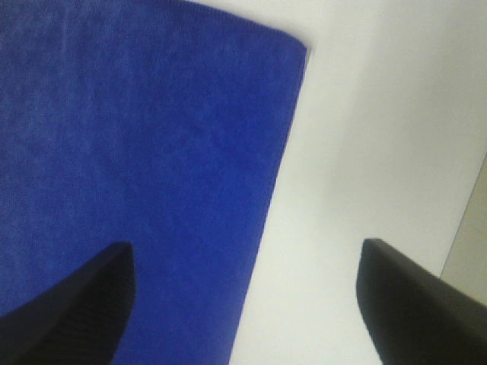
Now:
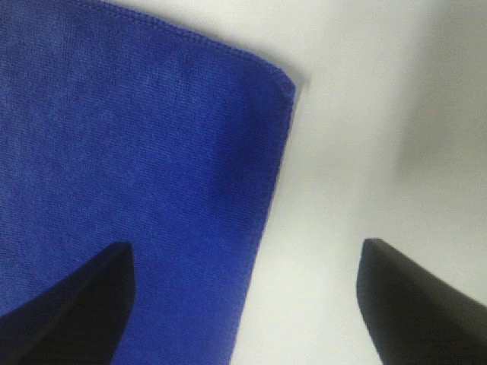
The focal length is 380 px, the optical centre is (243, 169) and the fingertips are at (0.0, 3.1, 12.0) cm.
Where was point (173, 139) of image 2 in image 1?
[229, 89]
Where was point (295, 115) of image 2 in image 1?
[306, 71]
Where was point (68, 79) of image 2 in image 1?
[166, 51]
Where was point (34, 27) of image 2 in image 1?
[148, 19]
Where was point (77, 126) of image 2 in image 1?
[169, 82]
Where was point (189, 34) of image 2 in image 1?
[244, 20]
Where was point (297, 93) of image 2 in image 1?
[308, 54]
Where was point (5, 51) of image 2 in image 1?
[128, 33]
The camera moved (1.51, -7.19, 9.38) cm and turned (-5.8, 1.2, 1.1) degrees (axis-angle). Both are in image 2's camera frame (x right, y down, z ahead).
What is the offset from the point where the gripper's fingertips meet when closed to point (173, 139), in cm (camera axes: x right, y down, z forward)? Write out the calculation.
In image 1: (229, 89)
Lens distortion: small
Without the rotation = (229, 89) rotated by (5.8, -1.2, -1.1) degrees = (219, 48)
Shift in y = 48 - 139 = -91 px
Pixels from centre = 48 - 169 = -121 px
Depth = (focal length × move down - pixels from centre × move ahead) / shift = (380 × (-7.19) - (-121) × 9.38) / (-91) = (-2732.2 - (-1134.98)) / (-91) = -1597.22 / (-91) = 17.6 cm
Right of the camera = (x - centre x) × depth / focal length = (173 - 243) × 17.6 / 380 = -3.2 cm
Down from the camera = (y - centre y) × depth / focal length = (139 - 169) × 17.6 / 380 = -1.4 cm
From the fingertips = (right, down, depth) - fingertips = (-3.2, -1.4, 17.6) - (0.0, 3.1, 12.0) = (-3.2, -4.5, 5.6) cm
Would the fingertips close on that exact spot? no
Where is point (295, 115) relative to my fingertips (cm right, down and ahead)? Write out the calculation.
In image 1: (306, 71)
Lens distortion: small
Without the rotation = (306, 71) rotated by (5.8, -1.2, -1.1) degrees = (297, 28)
Shift in y = 28 - 115 = -87 px
Pixels from centre = 28 - 169 = -141 px
Depth = (focal length × move down - pixels from centre × move ahead) / shift = (380 × (-7.19) - (-141) × 9.38) / (-87) = (-2732.2 - (-1322.58)) / (-87) = -1409.62 / (-87) = 16.2 cm
Right of the camera = (x - centre x) × depth / focal length = (295 - 243) × 16.2 / 380 = 2.2 cm
Down from the camera = (y - centre y) × depth / focal length = (115 - 169) × 16.2 / 380 = -2.3 cm
From the fingertips = (right, down, depth) - fingertips = (2.2, -2.3, 16.2) - (0.0, 3.1, 12.0) = (2.2, -5.4, 4.2) cm
Would the fingertips close on that exact spot? no
